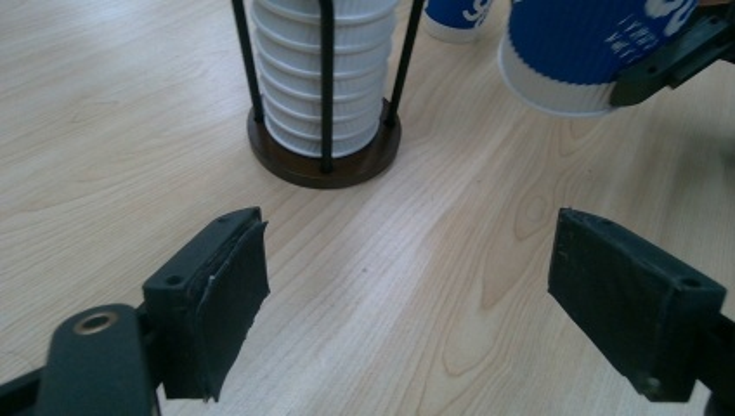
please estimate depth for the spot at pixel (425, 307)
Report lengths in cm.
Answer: 20.3 cm
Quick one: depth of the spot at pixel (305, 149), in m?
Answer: 0.239 m
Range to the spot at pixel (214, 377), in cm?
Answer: 7.1 cm
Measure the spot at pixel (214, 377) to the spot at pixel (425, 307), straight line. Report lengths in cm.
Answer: 14.7 cm
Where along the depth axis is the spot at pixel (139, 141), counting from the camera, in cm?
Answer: 24.8 cm
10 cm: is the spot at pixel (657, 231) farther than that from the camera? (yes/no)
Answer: yes
